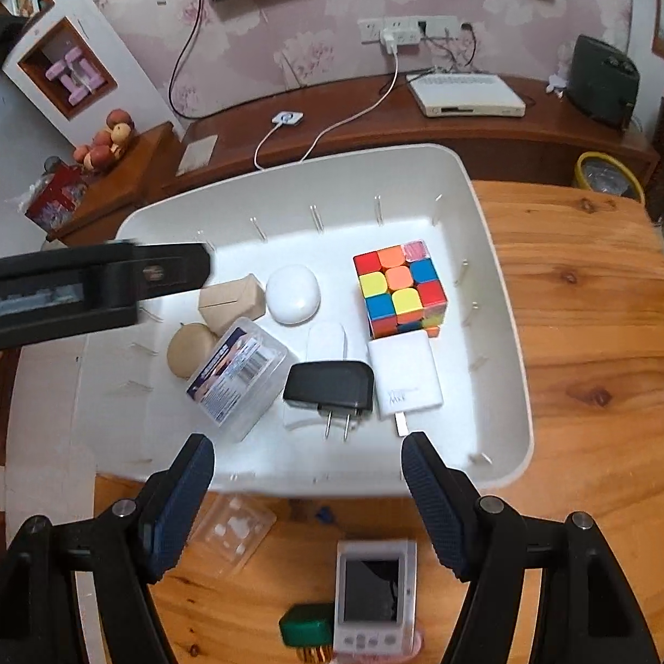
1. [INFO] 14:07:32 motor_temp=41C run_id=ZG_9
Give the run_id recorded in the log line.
The run_id is ZG_9.
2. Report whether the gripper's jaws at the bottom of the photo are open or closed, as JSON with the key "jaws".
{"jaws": "open"}
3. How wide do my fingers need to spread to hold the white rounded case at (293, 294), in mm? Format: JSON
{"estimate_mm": 46}
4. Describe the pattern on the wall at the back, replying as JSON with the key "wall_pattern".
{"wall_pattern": "floral"}
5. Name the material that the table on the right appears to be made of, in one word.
Wood
